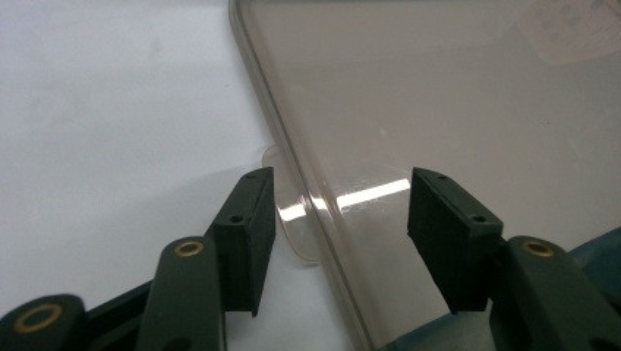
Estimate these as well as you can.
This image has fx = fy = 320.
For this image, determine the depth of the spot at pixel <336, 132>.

14 cm

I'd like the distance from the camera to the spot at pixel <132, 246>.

11 cm

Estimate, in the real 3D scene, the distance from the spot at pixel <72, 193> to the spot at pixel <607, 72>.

37 cm

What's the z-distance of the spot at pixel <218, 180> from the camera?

13 cm

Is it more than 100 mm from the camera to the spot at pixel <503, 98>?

yes

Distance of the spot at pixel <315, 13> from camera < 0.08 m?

no

